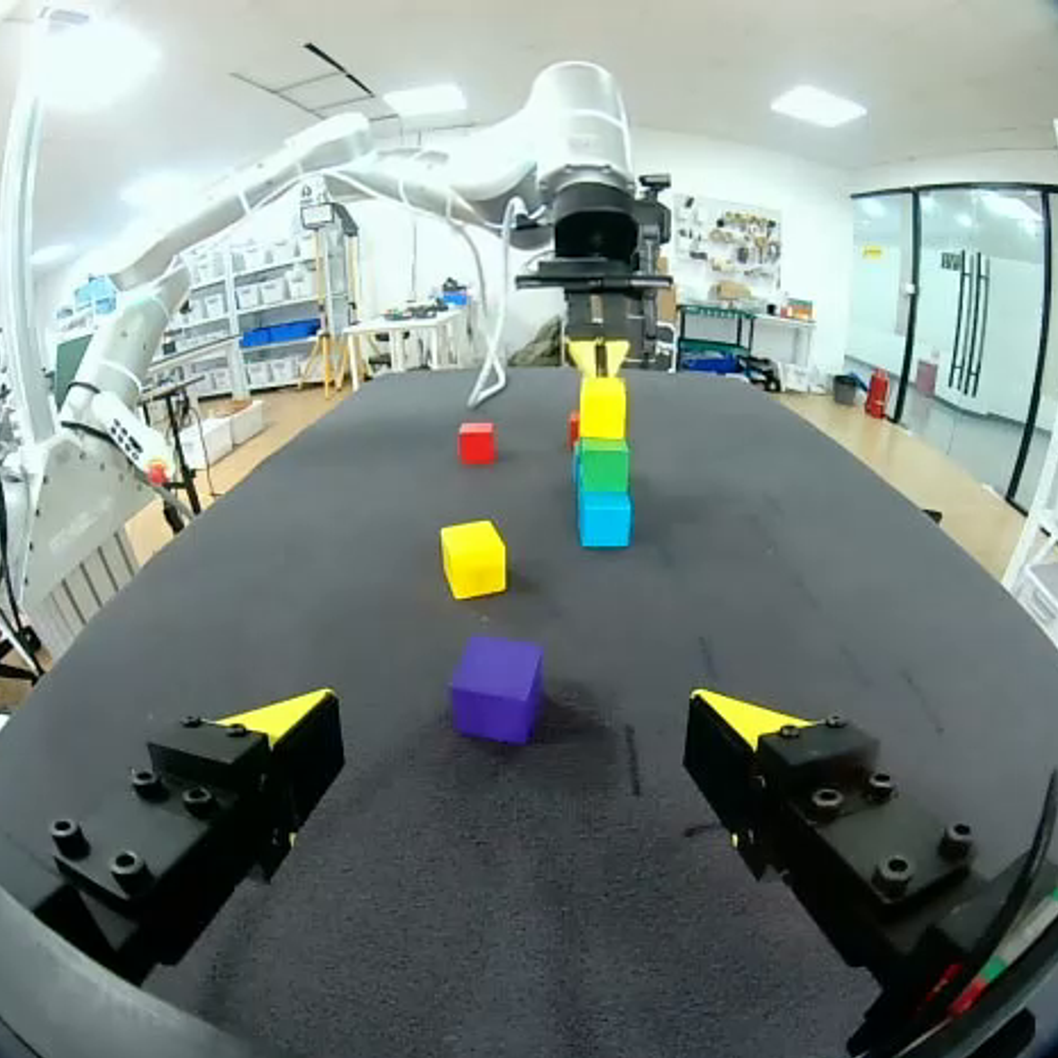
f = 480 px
Between the green cube seen at 599,456 and the red cube seen at 478,437, the distance is 15.9 cm.
The true width of the yellow cube seen at 474,551 is 3.3 cm.
From the lens, the yellow cube seen at 474,551 is about 25.4 cm away.
